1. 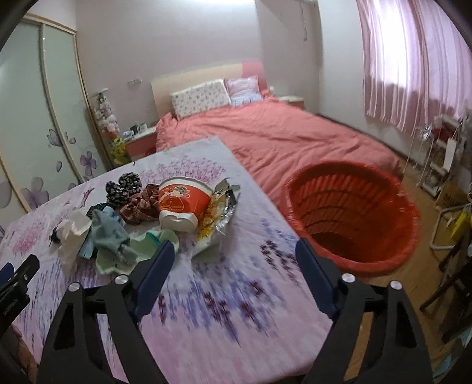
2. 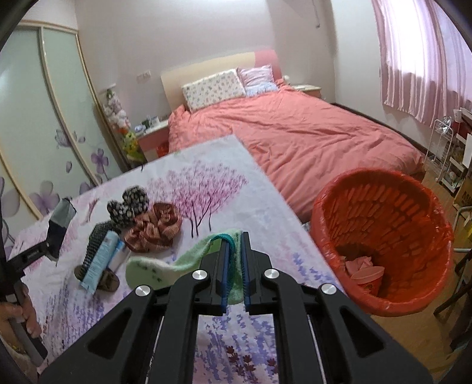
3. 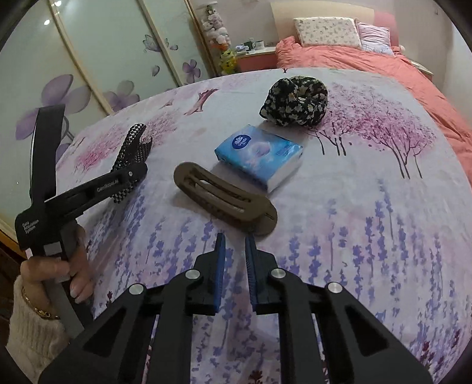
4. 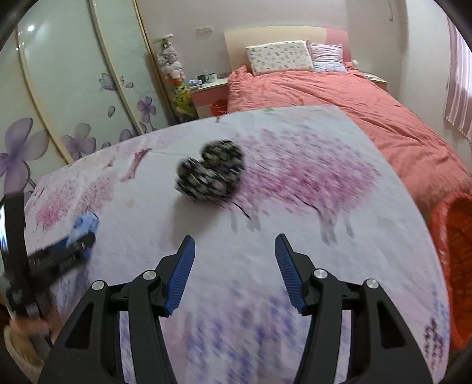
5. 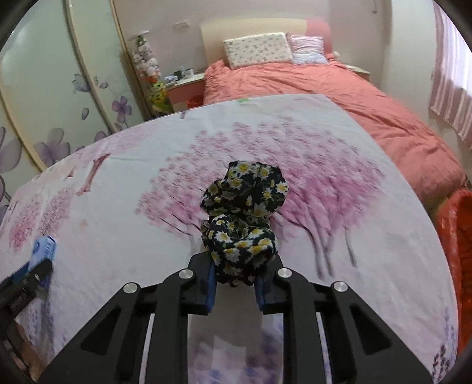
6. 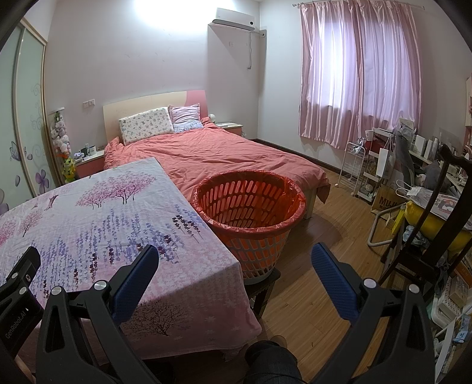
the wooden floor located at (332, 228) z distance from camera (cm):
133.9
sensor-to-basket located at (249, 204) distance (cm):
59.1
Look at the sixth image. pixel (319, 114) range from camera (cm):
216.7
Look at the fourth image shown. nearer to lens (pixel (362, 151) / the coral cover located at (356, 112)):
pixel (362, 151)
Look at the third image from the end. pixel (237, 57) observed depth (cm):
160.2
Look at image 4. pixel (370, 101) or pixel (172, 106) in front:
pixel (370, 101)
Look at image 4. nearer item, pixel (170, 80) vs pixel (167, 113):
pixel (170, 80)
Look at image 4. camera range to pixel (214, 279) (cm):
15.2
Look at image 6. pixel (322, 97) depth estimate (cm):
203.7
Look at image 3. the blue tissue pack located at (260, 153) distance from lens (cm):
16.4
